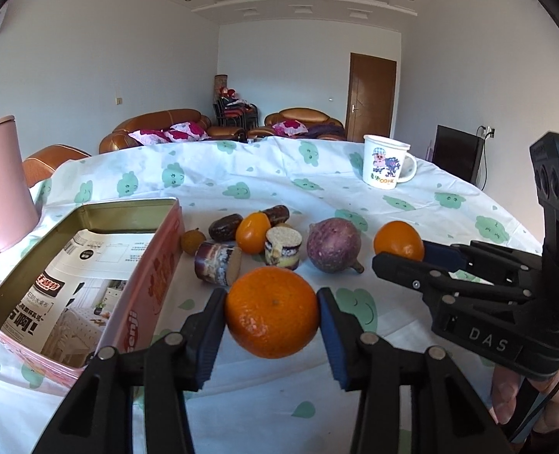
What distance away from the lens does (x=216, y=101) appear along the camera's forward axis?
3.864m

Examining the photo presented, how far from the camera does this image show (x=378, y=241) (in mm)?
155

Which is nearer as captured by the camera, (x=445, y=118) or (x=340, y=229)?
(x=340, y=229)

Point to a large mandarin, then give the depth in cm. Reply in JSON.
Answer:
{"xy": [272, 312], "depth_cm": 9.6}

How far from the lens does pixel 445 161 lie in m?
1.687

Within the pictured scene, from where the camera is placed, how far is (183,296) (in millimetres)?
178

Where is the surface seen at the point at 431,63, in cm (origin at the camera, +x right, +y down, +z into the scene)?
(228.0, -245.4, 231.4)

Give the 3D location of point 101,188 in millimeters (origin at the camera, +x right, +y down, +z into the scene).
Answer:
(-334, -75, 346)

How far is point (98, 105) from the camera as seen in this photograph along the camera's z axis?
1.810m

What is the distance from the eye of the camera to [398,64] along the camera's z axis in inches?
127.13

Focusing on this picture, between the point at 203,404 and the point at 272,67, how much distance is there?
4.838m

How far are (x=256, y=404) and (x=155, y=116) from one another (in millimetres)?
3339

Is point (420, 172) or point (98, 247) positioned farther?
point (420, 172)

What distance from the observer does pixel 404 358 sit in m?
0.067

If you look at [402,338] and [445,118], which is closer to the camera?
[402,338]

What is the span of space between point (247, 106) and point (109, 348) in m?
4.501

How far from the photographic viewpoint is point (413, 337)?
0.147 metres

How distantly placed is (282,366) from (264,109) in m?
4.710
